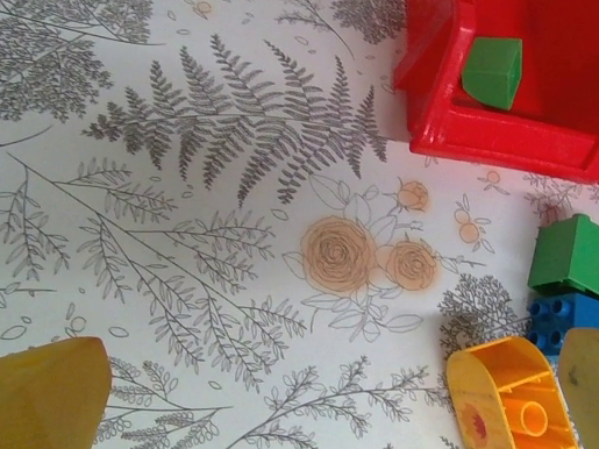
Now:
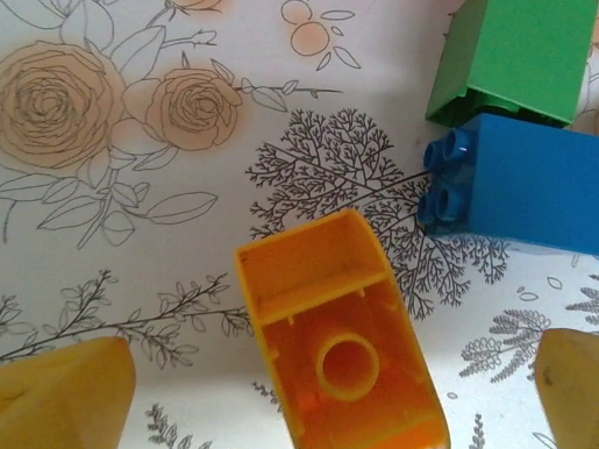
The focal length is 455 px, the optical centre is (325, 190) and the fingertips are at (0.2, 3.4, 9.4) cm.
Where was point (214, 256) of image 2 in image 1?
[420, 354]
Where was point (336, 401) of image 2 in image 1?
[530, 436]
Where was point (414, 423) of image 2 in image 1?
out of view
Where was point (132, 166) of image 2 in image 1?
[379, 295]
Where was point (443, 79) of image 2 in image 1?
[540, 265]
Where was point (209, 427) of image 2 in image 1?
out of view
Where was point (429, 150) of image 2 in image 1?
[536, 306]
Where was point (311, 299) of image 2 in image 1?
[519, 380]
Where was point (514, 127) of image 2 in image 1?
[592, 302]
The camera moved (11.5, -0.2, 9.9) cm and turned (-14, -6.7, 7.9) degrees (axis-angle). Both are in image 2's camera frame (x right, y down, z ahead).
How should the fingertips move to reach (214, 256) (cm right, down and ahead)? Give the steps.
Same point in image 1: (420, 354)
Lens distortion: small
Without the rotation = (420, 354) rotated by (14, 6.7, -7.9) degrees = (485, 222)
Shift in x = 485 - 214 = 271 px
Pixels from centre = 485 - 325 = 160 px
Depth = (focal length * move right - pixels from centre * move ahead) / shift = (455 * 11.5 - 160 * 9.9) / 271 = (5232.5 - 1584) / 271 = 3648.5 / 271 = 13.5 cm
Right of the camera = (x - centre x) * depth / focal length = (214 - 325) * 13.5 / 455 = -3.3 cm
Down from the camera = (y - centre y) * depth / focal length = (256 - 190) * 13.5 / 455 = 2.0 cm
From the fingertips = (right, down, depth) - fingertips = (-3.3, 2.0, 13.5) - (0.2, 3.4, 9.4) = (-3.5, -1.4, 4.1) cm
Between the fingers? no
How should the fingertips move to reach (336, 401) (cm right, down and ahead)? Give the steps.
Same point in image 1: (530, 436)
Lens distortion: small
Without the rotation = (530, 436) rotated by (14, 6.7, -7.9) degrees = (600, 285)
Shift in x = 600 - 336 = 264 px
Pixels from centre = 600 - 325 = 275 px
Depth = (focal length * move right - pixels from centre * move ahead) / shift = (455 * 11.5 - 275 * 9.9) / 264 = (5232.5 - 2722.5) / 264 = 2510 / 264 = 9.5 cm
Right of the camera = (x - centre x) * depth / focal length = (336 - 325) * 9.5 / 455 = 0.2 cm
Down from the camera = (y - centre y) * depth / focal length = (401 - 190) * 9.5 / 455 = 4.4 cm
From the fingertips = (right, down, depth) - fingertips = (0.2, 4.4, 9.5) - (0.2, 3.4, 9.4) = (0.0, 1.0, 0.1) cm
Between the fingers? yes
